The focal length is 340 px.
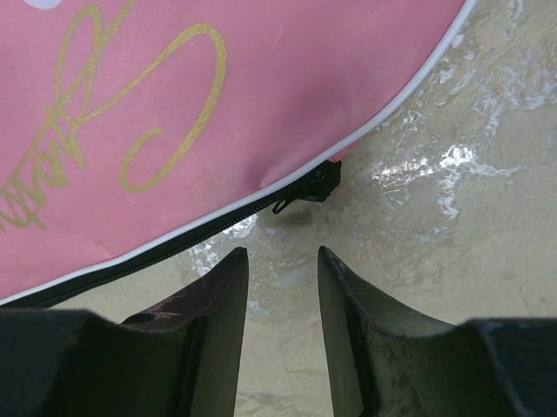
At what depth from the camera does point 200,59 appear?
0.122m

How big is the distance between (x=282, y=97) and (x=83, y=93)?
78 mm

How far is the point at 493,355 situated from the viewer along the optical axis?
1.22 inches

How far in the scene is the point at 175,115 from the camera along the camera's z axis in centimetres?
13.0

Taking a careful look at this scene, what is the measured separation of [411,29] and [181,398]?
4.91 inches

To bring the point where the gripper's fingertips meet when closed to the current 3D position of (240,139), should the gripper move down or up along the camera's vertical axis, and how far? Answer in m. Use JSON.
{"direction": "up", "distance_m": 0.046}

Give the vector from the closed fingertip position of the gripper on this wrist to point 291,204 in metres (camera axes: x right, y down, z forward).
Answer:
(0.004, -0.022, 0.011)

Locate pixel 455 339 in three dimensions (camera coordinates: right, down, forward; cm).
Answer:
(1.8, 1.3, 3.6)

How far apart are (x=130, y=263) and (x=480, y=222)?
0.533 ft

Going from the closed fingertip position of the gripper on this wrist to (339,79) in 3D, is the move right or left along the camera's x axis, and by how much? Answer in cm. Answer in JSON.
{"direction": "right", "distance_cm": 2.1}

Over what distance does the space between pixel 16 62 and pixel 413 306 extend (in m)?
0.204

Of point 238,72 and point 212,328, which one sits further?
point 238,72

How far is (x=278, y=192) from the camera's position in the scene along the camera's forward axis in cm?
13.6

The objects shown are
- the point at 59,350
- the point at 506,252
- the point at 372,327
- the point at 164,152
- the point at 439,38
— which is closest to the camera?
the point at 59,350

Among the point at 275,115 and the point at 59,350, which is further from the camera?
the point at 275,115

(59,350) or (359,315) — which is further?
(359,315)

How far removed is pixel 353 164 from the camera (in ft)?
0.491

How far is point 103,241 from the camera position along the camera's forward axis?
15.6 centimetres

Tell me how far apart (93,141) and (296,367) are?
15.9 cm

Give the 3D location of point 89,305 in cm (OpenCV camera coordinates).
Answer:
(-11.7, 5.4, 20.2)

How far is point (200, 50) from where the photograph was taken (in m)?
0.121

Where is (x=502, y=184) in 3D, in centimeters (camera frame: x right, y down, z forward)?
(9.3, -1.3, 14.5)

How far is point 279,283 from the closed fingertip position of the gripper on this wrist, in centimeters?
3.4

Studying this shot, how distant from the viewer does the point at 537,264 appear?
15.6 centimetres

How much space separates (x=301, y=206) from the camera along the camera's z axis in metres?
0.161

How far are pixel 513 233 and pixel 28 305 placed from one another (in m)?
0.249

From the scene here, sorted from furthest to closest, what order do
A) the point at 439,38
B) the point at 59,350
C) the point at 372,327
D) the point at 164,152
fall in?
the point at 164,152 → the point at 439,38 → the point at 372,327 → the point at 59,350
